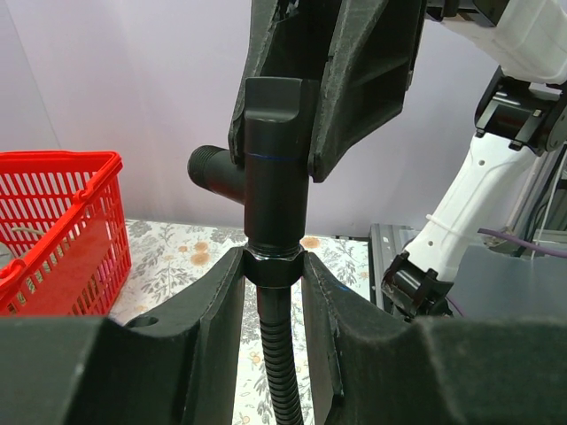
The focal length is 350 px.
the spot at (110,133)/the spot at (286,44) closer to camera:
The spot at (286,44)
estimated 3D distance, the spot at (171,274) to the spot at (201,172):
0.579 meters
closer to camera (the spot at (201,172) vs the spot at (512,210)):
The spot at (201,172)
